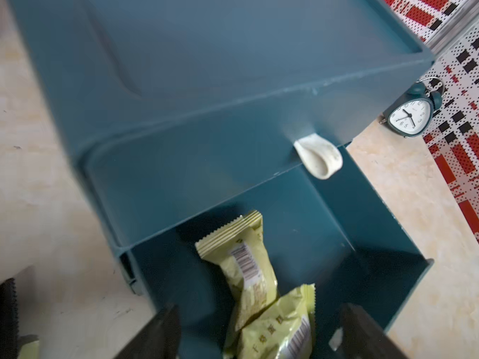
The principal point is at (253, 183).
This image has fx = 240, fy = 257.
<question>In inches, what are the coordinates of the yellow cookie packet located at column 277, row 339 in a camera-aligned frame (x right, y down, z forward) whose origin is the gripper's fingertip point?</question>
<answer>(0.5, 1.6, 2.1)</answer>
